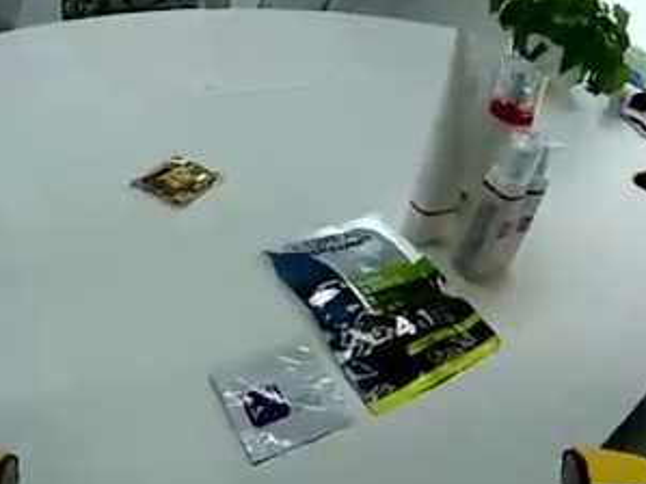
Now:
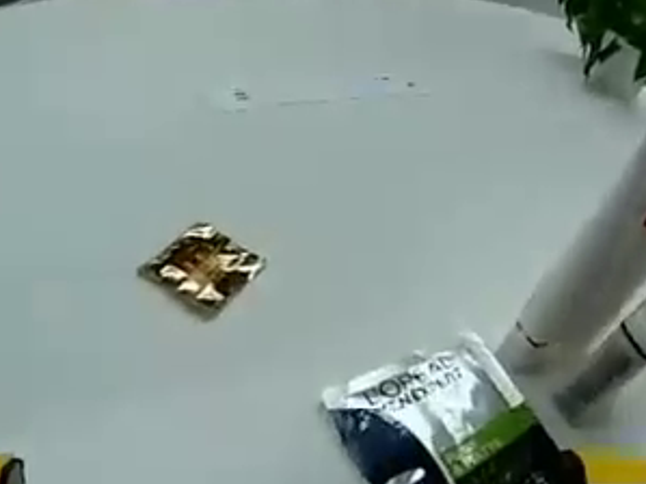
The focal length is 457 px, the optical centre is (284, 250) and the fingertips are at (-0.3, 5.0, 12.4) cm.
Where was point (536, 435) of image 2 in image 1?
[435, 279]
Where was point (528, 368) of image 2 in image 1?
[429, 242]
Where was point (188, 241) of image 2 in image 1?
[168, 167]
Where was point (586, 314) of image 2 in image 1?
[455, 180]
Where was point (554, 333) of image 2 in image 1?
[435, 198]
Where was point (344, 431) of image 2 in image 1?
[278, 265]
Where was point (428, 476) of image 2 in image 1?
[342, 292]
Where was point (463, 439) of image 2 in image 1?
[371, 274]
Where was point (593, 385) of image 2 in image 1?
[476, 239]
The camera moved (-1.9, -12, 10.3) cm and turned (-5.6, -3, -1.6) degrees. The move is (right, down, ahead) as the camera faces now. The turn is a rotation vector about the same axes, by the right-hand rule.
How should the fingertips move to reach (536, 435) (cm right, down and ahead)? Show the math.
Same point in image 1: (435, 279)
Lens distortion: too large to triangulate
Estimated depth ≈ 23.3 cm
Right of the camera ≈ 15.5 cm
Down from the camera ≈ 11.3 cm
Offset = (right, down, depth) − fingertips = (15.5, 11.3, 23.3) − (-0.3, 5.0, 12.4) = (15.8, 6.3, 10.9) cm
Would closing now pinch that exact spot? no
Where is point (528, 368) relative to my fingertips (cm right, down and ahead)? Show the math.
Same point in image 1: (429, 242)
Lens distortion: too large to triangulate
Estimated depth ≈ 27.0 cm
Right of the camera ≈ 16.5 cm
Down from the camera ≈ 7.9 cm
Offset = (right, down, depth) − fingertips = (16.5, 7.9, 27.0) − (-0.3, 5.0, 12.4) = (16.8, 2.9, 14.6) cm
Would closing now pinch that exact spot? no
